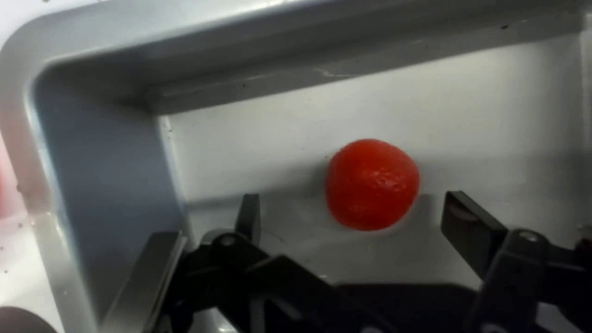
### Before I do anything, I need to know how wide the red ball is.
approx. 4.5 cm

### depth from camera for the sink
approx. 17.9 cm

